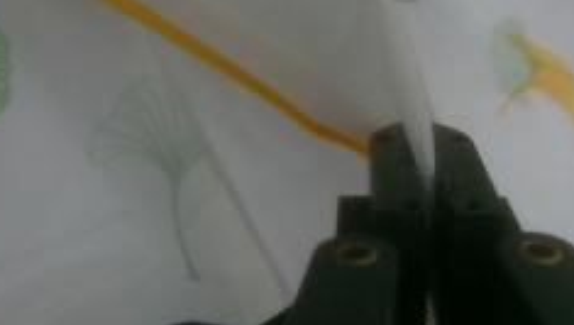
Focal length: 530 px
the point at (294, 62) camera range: 6.4 inches
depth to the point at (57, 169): 6.6 inches
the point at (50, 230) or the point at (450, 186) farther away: the point at (50, 230)
